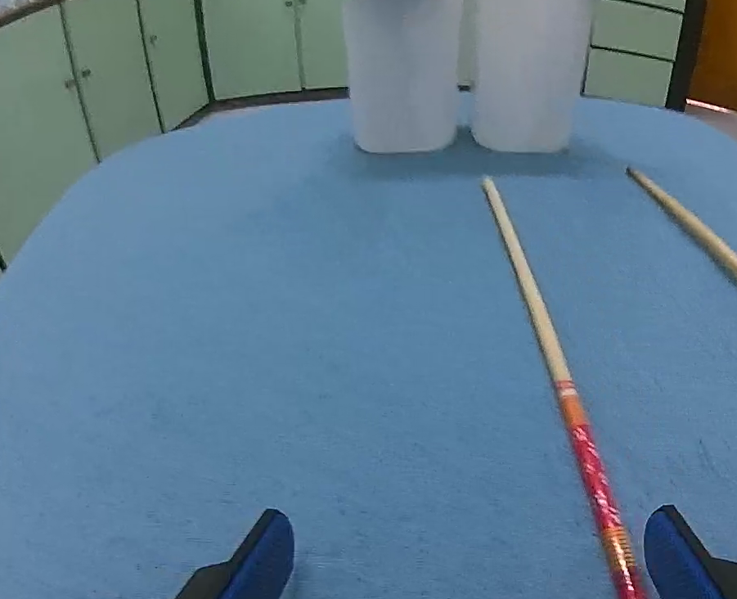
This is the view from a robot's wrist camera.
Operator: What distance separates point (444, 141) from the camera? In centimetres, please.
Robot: 31.4cm
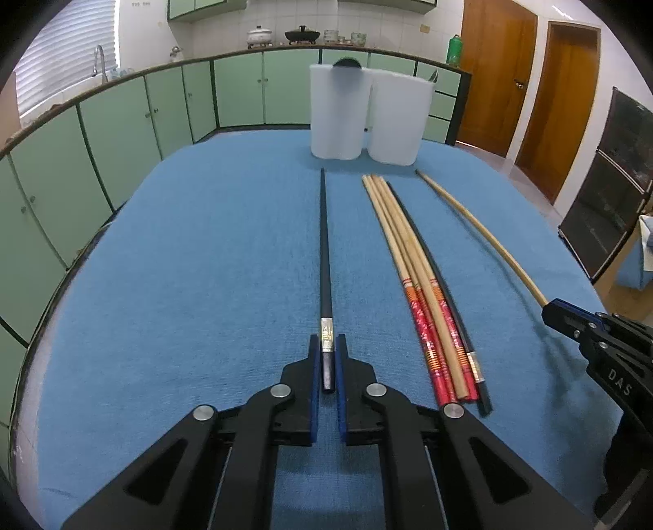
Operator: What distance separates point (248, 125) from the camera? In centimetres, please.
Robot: 188.9cm
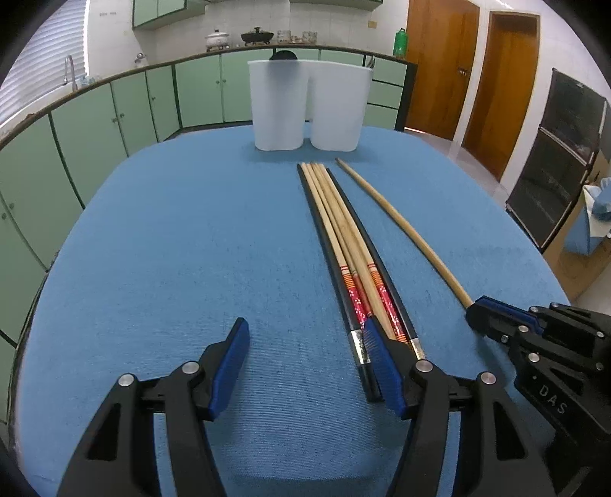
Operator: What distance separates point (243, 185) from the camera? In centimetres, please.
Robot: 22.3cm
